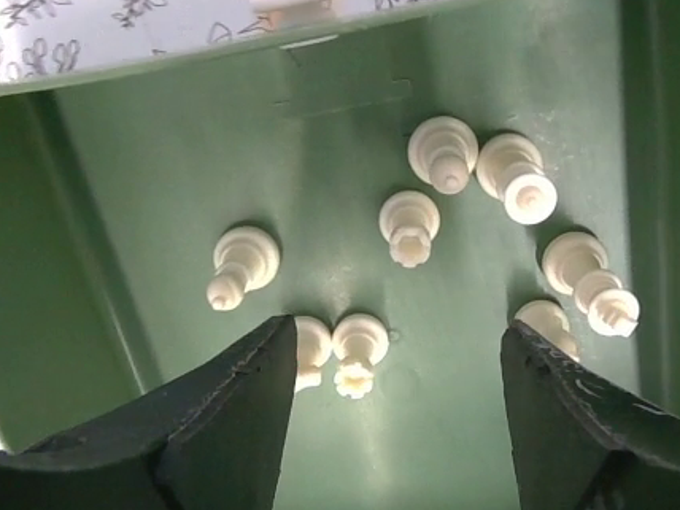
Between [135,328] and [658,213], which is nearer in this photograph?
[658,213]

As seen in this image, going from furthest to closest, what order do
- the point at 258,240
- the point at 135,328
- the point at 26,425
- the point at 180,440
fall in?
the point at 135,328, the point at 258,240, the point at 26,425, the point at 180,440

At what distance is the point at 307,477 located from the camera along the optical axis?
22.4 centimetres

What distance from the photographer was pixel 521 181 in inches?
5.56

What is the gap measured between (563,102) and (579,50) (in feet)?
0.048

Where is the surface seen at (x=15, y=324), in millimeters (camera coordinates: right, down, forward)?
(-83, 18, 168)

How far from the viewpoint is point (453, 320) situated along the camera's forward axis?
19.7 centimetres

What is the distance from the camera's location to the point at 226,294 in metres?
0.165

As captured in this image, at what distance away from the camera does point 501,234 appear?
18.5cm

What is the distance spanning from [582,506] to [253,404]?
0.187ft

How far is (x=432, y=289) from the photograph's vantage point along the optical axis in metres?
0.194

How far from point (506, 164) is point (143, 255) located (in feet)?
0.375

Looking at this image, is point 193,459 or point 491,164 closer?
point 193,459

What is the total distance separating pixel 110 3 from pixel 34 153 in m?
0.048

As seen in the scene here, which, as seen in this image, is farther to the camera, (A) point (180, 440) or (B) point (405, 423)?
(B) point (405, 423)

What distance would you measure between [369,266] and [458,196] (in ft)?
0.115

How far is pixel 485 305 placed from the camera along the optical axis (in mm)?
194

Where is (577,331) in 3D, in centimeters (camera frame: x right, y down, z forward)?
(7.7, 2.5, 19.4)

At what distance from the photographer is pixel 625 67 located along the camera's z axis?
16.5cm

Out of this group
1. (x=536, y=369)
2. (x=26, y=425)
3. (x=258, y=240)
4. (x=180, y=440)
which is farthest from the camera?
(x=258, y=240)

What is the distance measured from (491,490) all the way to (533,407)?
4.80 inches

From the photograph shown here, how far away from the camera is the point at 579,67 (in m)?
0.166

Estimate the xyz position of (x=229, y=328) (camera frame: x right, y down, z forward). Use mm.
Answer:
(-35, 24, 206)
